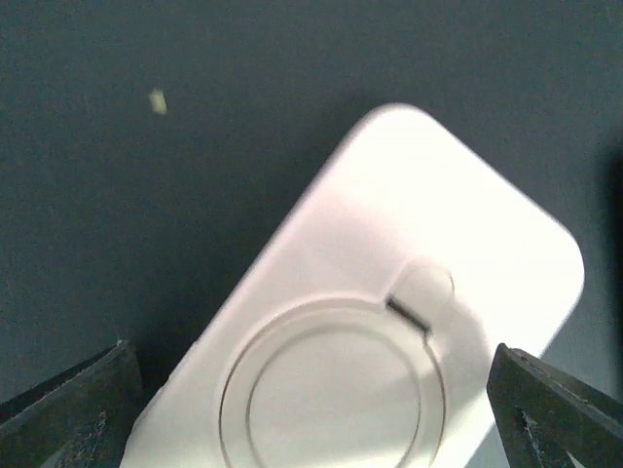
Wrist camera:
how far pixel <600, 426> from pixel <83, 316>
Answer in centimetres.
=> Looks like 10.7cm.
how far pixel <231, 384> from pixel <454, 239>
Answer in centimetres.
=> Looks like 6.3cm.
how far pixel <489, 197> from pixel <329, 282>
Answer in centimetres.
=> Looks like 4.5cm.
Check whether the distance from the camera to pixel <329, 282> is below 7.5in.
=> yes
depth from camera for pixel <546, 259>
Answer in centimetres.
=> The depth is 9.9cm.
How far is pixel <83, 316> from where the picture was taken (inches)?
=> Approximately 3.6in.
